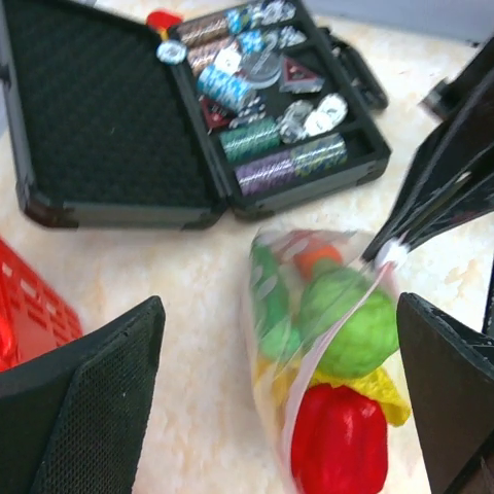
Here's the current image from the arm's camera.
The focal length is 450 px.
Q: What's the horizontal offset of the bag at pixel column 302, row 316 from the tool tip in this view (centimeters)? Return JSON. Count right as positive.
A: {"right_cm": 1.2}
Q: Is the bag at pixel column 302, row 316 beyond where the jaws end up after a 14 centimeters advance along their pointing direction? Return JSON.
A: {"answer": false}
